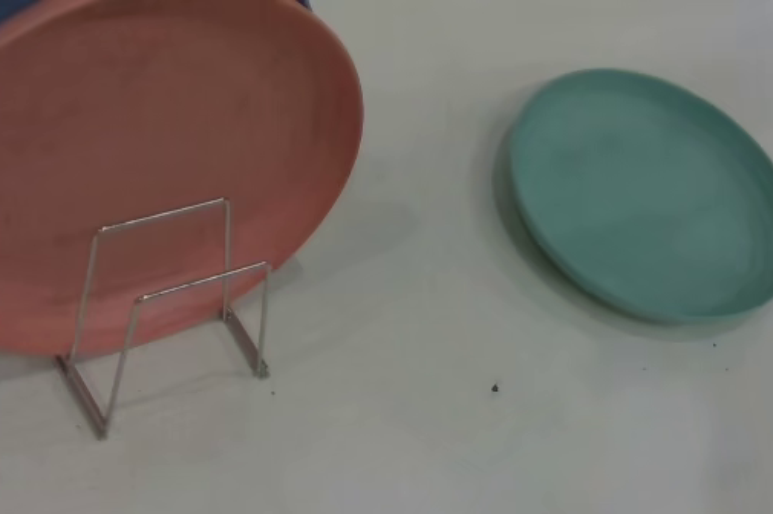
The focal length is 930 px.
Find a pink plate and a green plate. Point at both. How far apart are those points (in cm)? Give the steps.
Pink plate: at (95, 113), depth ≈ 36.1 cm
Green plate: at (643, 190), depth ≈ 60.1 cm
Gap in the image plane ≈ 27.1 cm
Depth gap = 60.1 - 36.1 = 24.0 cm
Straight-line distance = √(gap in the image plane² + depth gap²) = √(27.1² + 24.0²) = 36.2 cm
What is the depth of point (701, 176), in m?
0.619
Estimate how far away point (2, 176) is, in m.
0.358
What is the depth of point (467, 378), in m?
0.506
